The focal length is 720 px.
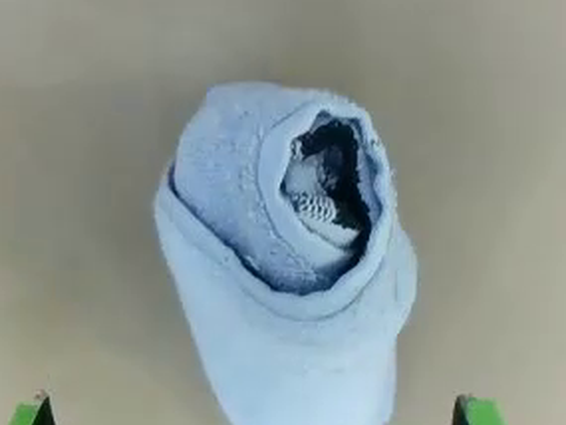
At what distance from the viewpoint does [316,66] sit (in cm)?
31.4

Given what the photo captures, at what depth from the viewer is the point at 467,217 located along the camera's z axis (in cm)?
33.9

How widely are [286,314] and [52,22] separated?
202mm

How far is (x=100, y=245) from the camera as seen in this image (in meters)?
0.333

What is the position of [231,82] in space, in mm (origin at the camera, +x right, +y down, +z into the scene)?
(-22, -57, 314)

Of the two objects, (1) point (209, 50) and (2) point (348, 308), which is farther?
(1) point (209, 50)

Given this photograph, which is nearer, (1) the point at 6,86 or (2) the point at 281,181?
(2) the point at 281,181

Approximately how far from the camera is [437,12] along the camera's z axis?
309mm

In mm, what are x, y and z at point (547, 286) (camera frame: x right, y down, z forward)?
(136, 38, 352)

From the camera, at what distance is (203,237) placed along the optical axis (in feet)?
0.649

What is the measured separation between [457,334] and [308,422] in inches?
4.08

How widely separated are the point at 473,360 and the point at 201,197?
0.218 meters

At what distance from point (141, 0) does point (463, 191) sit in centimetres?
17.2

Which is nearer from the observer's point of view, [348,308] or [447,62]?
[348,308]

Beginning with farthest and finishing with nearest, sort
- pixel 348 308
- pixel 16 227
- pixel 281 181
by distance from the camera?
pixel 16 227 > pixel 348 308 > pixel 281 181

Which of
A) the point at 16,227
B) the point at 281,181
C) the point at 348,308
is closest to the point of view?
the point at 281,181

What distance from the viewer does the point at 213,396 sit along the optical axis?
0.360 m

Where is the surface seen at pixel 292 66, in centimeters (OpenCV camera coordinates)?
(0.5, -6.4, 31.3)

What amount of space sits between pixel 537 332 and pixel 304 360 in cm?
19.2

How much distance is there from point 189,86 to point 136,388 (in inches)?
6.17

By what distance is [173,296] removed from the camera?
1.122 ft

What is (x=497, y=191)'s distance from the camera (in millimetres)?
336

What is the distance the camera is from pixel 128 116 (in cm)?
31.6
